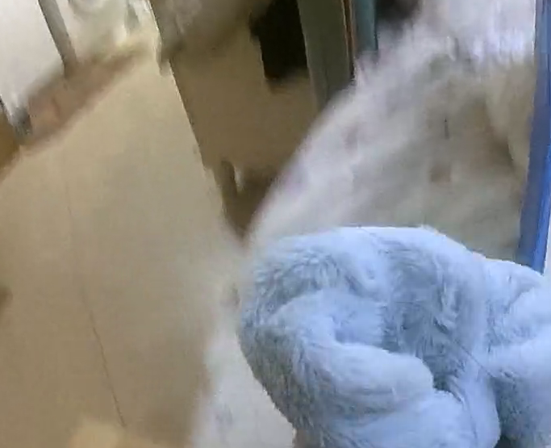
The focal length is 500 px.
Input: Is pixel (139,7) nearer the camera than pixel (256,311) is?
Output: No.
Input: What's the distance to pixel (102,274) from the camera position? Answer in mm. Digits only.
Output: 1191
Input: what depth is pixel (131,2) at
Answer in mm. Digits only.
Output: 2867
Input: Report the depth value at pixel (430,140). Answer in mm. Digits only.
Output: 412
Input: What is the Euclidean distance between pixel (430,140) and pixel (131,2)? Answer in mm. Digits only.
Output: 3008
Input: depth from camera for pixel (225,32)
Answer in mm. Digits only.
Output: 690
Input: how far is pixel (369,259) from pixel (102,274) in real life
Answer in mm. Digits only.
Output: 1193
